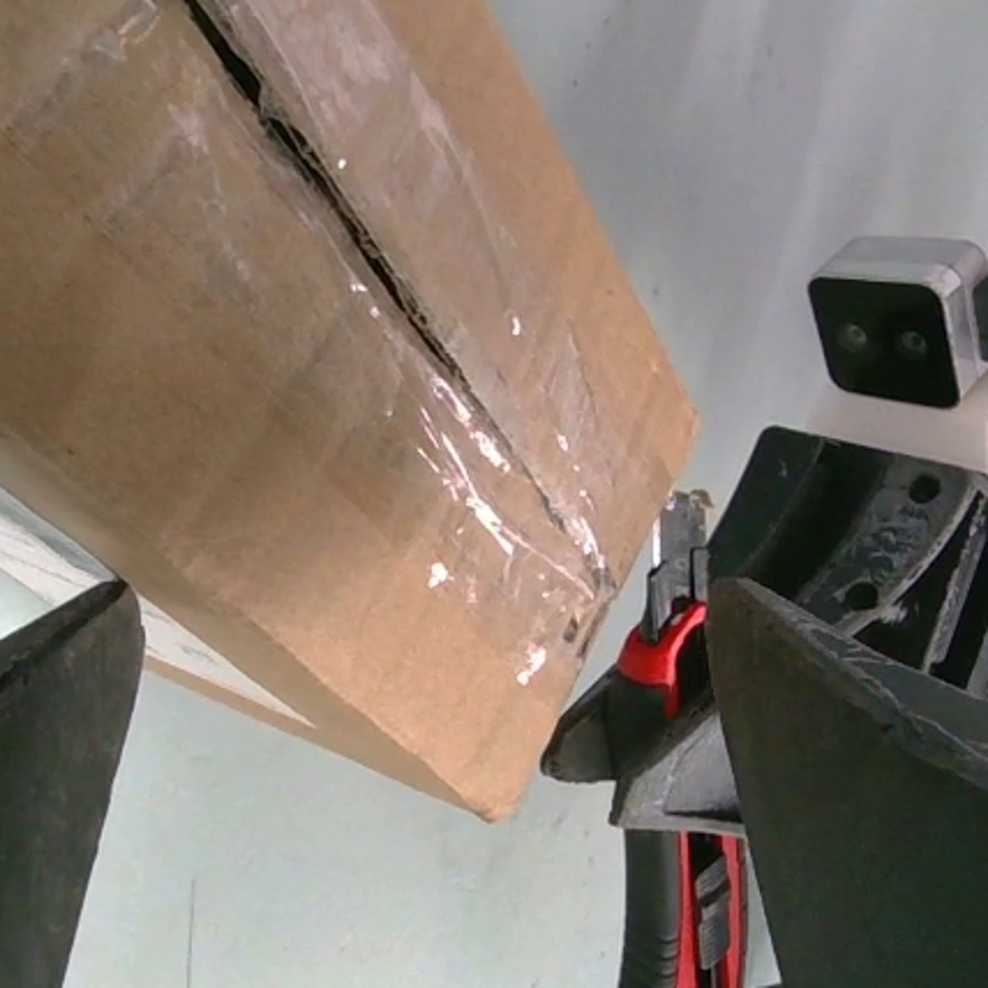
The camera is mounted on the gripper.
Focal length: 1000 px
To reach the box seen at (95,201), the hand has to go left.
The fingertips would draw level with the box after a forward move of 10 mm.
